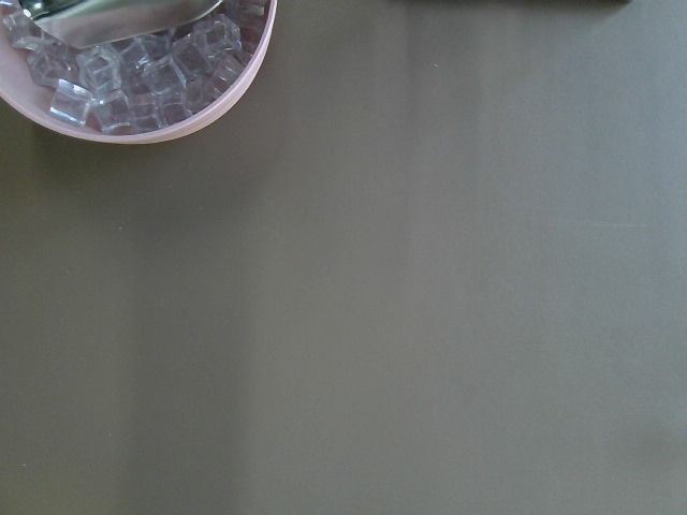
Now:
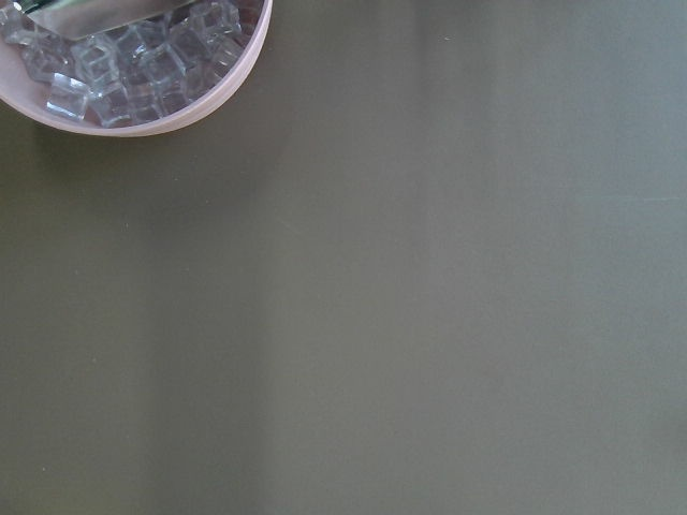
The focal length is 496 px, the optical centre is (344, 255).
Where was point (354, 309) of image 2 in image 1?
[338, 318]
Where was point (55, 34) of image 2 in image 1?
[61, 42]
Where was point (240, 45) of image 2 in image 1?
[240, 62]
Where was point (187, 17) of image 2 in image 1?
[190, 33]
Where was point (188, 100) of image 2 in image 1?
[187, 111]
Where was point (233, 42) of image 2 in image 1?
[233, 59]
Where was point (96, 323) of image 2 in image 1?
[84, 322]
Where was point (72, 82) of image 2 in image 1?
[75, 88]
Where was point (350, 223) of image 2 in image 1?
[337, 235]
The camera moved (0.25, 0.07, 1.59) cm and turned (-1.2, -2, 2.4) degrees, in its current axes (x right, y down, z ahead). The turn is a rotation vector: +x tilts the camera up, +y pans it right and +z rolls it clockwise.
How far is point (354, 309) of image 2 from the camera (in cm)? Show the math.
Same point in image 1: (338, 318)
Lens distortion: small
Corrected for the turn = (338, 318) rotated by (1.2, 2, -2.4) degrees = (358, 307)
Disparity in x = 358 − 354 = 4 px, too small to triangulate
Estimated depth ≈ 38.5 cm
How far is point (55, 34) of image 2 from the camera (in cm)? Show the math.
Same point in image 1: (61, 42)
Lens distortion: small
Corrected for the turn = (61, 42) rotated by (1.2, 2, -2.4) degrees = (72, 45)
Disparity in x = 72 − 55 = 17 px
Pixels from centre = 72 − 344 = -272 px
Depth = (focal length × move right − pixels from centre × move ahead) ÷ disparity = (496 × 0.25 − (-272) × 1.59) ÷ 17 = (124 − (-432.48)) ÷ 17 = 556.48 ÷ 17 = 32.7 cm
